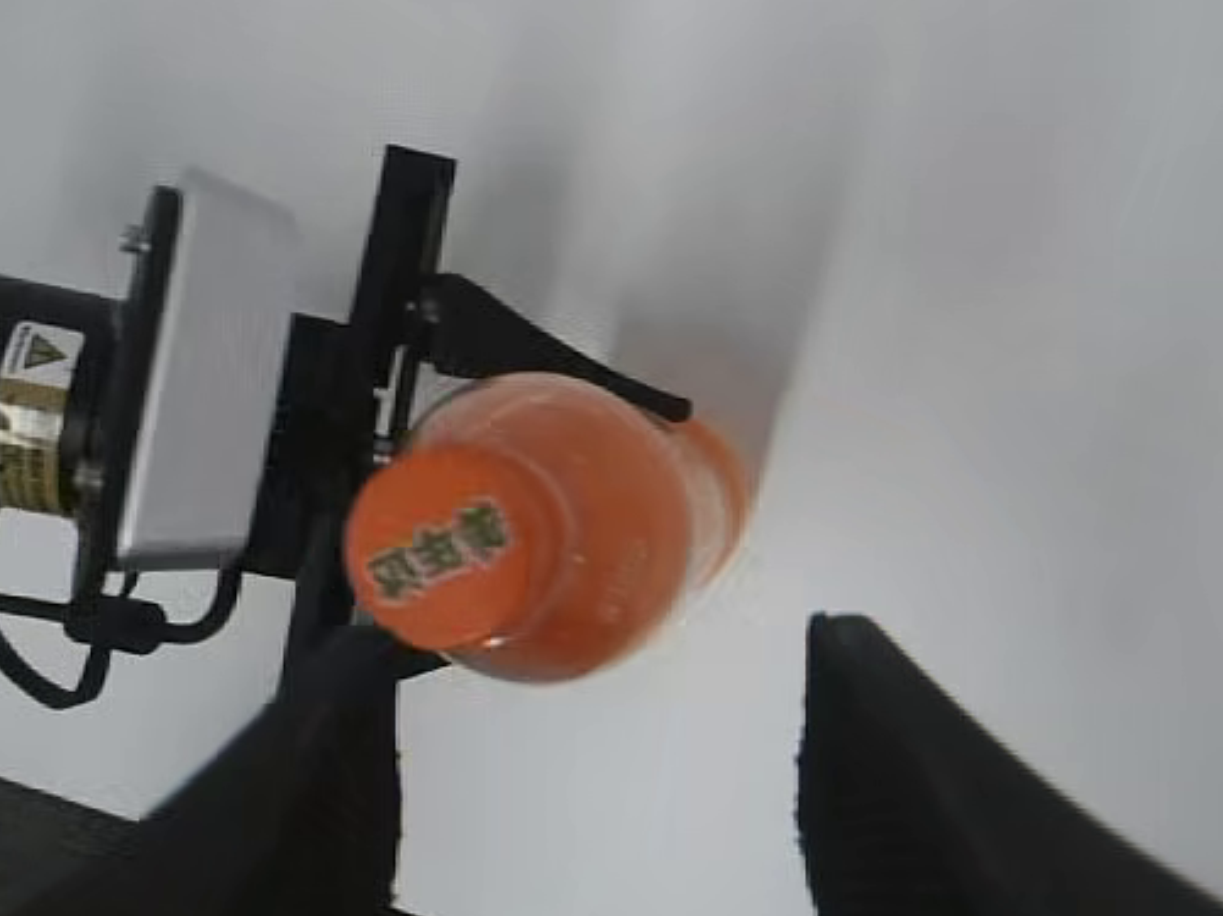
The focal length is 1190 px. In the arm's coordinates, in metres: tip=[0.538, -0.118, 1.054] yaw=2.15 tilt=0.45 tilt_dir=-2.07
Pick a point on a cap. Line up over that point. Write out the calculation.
Cap: pixel (457, 553)
Going straight down, the gripper lands at: (774, 513)
Error right in the picture ≈ -0.031 m
Error up in the picture ≈ 0.011 m (measured in the arm's xy plane; from this camera angle, the point appears below the landing spot)
Picture right, in the arm's axes = (cos(yaw), sin(yaw)) = (cos(2.15), sin(2.15)) = (-0.547, 0.837)
Picture up, in the arm's axes = (-sin(yaw), cos(yaw)) = (-0.837, -0.547)
Move = error right × picture right + error up × picture up = -0.031 × (-0.547, 0.837) + 0.011 × (-0.837, -0.547) = (0.008, -0.032) m
Goal = tip + move = (0.538, -0.118) + (0.008, -0.032) = (0.546, -0.150) m
Length of the move = √(0.008² + (-0.032)²) = 0.033 m
Lined up before the move (within 0.02 m)? 0.033 ≥ 0.02, so no
